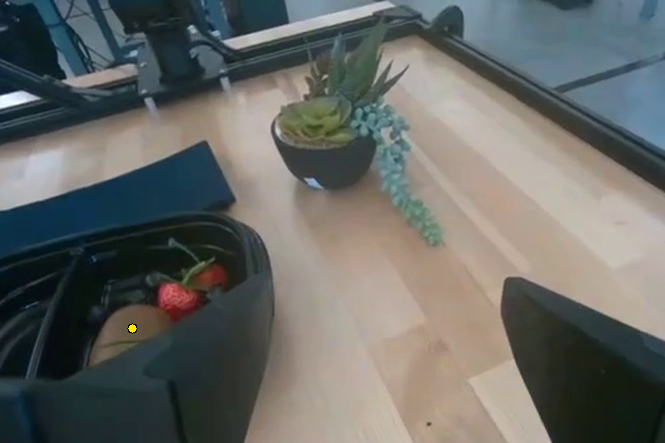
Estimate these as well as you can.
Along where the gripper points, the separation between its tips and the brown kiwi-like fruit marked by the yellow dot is 12.7 centimetres.
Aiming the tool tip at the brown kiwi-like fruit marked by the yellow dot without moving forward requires 14.1 centimetres left and 8.7 centimetres down.
